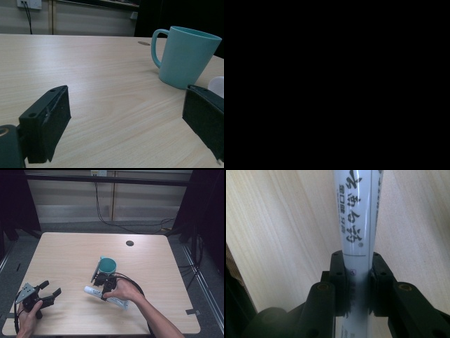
Query: Estimate the true distance between the white tube at pixel (x=357, y=222) and the surface at (x=280, y=196).
A. 241 millimeters B. 117 millimeters
Result: B.
Query: At what distance from the camera does the white tube at pixel (x=357, y=222) appear?
A. 33 millimeters B. 67 millimeters C. 137 millimeters
Result: B.
Query: Estimate the distance from the camera to the surface at (x=337, y=250).
A. 88 millimeters B. 51 millimeters C. 152 millimeters
Result: C.
Query: Tell me the distance from the viewpoint to the surface at (x=280, y=196).
A. 320 millimeters B. 153 millimeters
Result: B.
Query: how far apart the surface at (x=263, y=273) and the surface at (x=252, y=248)
A. 30 millimeters B. 45 millimeters C. 67 millimeters
Result: A.
Query: Determine whether the surface at (x=357, y=230) is positioned at a distance of less than 100 millimeters from the camera.
A. Yes B. No
Result: A.
Query: How far are the surface at (x=337, y=250) and the surface at (x=357, y=230) from each other?
A. 241 millimeters B. 408 millimeters C. 85 millimeters D. 143 millimeters
Result: C.
Query: closer to camera: the surface at (x=309, y=253) or the surface at (x=343, y=215)?
A. the surface at (x=309, y=253) B. the surface at (x=343, y=215)
Result: B.
